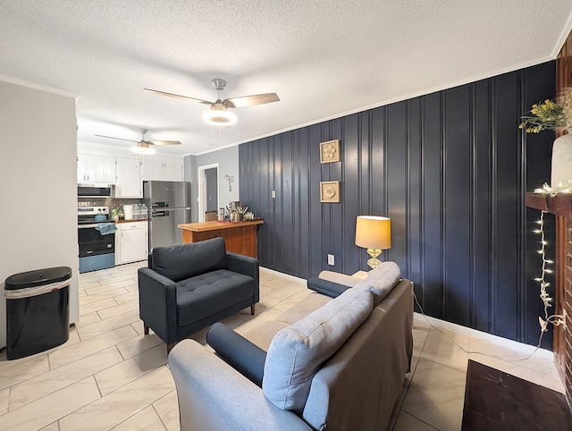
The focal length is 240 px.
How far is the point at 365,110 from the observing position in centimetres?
297

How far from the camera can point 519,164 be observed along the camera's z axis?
6.81 ft

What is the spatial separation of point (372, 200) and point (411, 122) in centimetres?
97

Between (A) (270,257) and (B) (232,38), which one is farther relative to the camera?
(A) (270,257)

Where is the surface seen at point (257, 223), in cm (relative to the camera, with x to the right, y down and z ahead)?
(-52, 16, 434)

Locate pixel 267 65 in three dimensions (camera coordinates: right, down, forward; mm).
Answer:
(-159, -1297, 2053)

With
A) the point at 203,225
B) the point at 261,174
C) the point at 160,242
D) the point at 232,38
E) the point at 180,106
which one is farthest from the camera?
the point at 160,242

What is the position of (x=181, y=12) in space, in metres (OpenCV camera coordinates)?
(-0.65, -1.26, 1.47)

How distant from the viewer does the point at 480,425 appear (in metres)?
1.38

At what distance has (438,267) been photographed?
8.21ft

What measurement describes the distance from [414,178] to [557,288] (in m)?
1.45

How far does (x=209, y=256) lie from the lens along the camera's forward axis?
277 centimetres

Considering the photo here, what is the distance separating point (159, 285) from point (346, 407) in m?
1.70

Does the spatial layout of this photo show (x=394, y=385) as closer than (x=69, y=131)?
Yes

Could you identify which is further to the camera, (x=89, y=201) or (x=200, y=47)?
(x=89, y=201)

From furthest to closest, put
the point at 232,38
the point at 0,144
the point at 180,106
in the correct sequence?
1. the point at 180,106
2. the point at 0,144
3. the point at 232,38

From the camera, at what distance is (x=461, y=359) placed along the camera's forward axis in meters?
2.01

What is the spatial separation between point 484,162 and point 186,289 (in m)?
3.10

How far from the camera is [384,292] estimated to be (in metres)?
1.39

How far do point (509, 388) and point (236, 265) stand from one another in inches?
100.0

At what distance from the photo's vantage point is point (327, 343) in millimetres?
882

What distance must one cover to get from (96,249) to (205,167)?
8.88 ft

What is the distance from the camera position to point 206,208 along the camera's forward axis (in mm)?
6230
